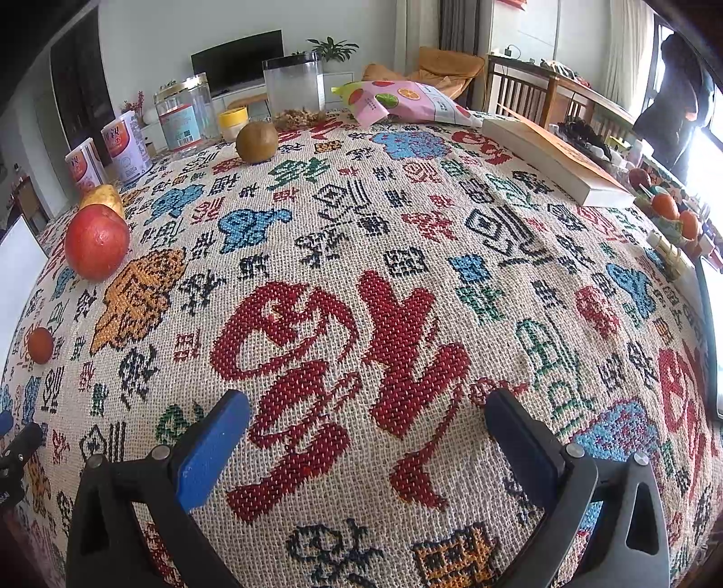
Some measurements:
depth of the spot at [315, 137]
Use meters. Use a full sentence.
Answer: The spot at [315, 137] has a depth from the camera of 0.295 m.
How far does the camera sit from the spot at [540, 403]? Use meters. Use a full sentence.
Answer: In this image, the depth of the spot at [540, 403] is roughly 0.104 m.
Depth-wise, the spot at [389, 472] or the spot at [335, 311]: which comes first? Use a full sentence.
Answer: Between the spot at [389, 472] and the spot at [335, 311], the one that comes first in depth is the spot at [389, 472].
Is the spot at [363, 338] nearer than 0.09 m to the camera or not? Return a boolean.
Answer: false
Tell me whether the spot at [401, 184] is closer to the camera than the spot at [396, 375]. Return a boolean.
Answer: false
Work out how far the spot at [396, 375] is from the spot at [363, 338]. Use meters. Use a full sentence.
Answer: Between the spot at [396, 375] and the spot at [363, 338], the distance is 0.023 m.
